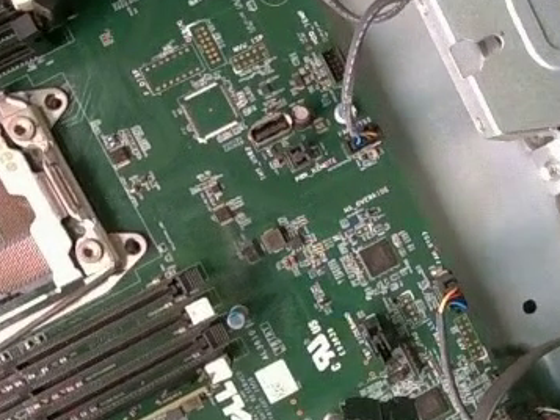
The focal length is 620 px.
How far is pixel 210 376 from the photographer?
0.720ft

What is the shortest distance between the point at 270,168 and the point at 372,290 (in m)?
0.058

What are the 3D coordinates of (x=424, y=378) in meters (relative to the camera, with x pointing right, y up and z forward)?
(0.054, -0.063, 0.224)

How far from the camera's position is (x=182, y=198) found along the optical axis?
8.77 inches

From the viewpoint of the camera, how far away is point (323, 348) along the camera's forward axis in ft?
0.734

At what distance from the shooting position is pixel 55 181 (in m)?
0.217

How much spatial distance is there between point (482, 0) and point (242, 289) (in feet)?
0.422

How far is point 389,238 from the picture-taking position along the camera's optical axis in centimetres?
22.3

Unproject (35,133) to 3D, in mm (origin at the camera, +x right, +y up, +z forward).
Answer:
(-81, 25, 217)

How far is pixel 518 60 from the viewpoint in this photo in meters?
0.140

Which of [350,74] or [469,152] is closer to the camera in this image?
[350,74]

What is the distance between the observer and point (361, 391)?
224 mm

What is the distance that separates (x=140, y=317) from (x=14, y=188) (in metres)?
0.060

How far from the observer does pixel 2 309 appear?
222 mm

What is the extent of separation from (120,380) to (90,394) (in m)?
0.011

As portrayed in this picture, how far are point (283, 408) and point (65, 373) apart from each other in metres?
0.077

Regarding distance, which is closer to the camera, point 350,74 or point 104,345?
point 350,74

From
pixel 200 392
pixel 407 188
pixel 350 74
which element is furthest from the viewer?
pixel 407 188

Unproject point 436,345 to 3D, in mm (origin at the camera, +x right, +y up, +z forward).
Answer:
(58, -50, 223)

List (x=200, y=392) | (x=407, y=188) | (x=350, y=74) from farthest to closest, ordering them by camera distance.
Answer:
(x=407, y=188) → (x=200, y=392) → (x=350, y=74)

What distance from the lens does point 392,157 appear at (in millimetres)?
222

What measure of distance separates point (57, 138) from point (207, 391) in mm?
103

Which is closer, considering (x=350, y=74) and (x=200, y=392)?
(x=350, y=74)
